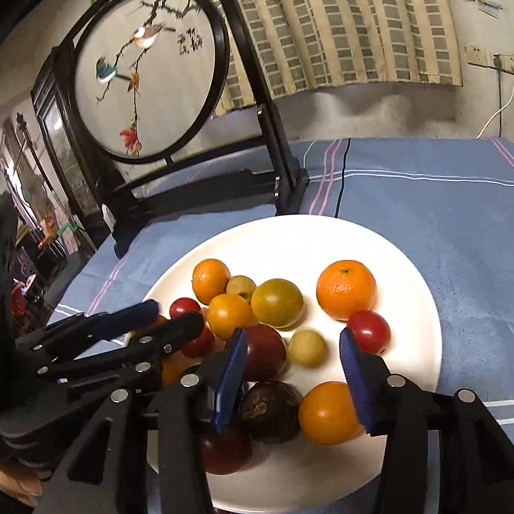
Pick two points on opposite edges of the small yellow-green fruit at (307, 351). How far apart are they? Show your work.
Actual span ≈ 2.8 cm
Edge pixels: (303, 368), (313, 329)
Span in pixels = √((313 − 303)² + (368 − 329)²) = 40 px
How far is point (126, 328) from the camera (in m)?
0.147
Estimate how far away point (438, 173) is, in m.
0.303
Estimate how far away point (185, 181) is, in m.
0.513
